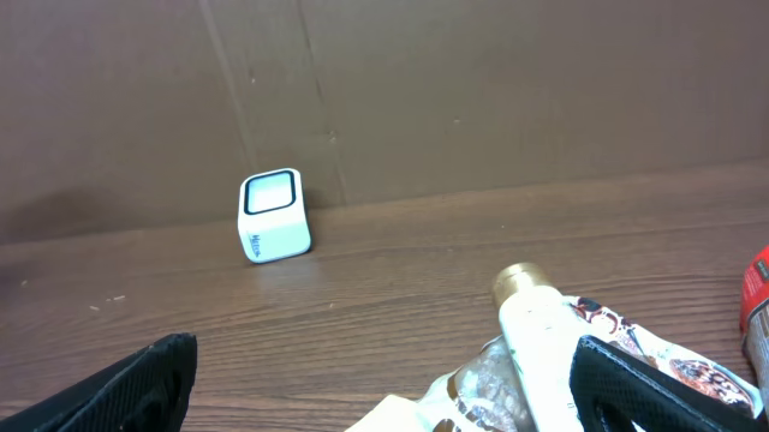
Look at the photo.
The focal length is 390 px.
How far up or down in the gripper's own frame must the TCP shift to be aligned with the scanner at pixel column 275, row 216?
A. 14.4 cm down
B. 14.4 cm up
A
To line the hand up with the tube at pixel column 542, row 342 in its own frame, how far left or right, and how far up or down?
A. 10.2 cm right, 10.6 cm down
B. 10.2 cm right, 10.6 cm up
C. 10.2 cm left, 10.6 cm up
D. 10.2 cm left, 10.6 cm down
A
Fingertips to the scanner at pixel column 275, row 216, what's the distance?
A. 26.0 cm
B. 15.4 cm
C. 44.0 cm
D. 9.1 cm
C
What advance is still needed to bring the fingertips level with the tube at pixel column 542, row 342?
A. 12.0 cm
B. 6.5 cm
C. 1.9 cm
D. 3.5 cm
A
